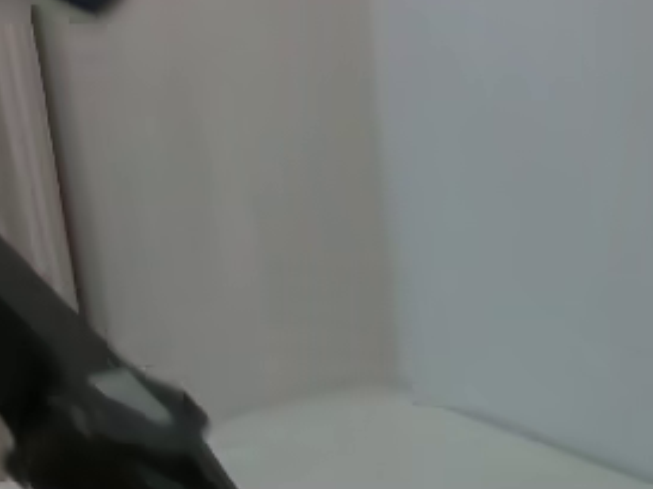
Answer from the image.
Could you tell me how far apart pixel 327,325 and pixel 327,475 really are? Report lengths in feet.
Around 2ft.

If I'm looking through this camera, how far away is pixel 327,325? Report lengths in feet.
Around 5ft.

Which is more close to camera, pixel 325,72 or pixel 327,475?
Pixel 327,475.

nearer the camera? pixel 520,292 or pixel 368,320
Pixel 520,292.

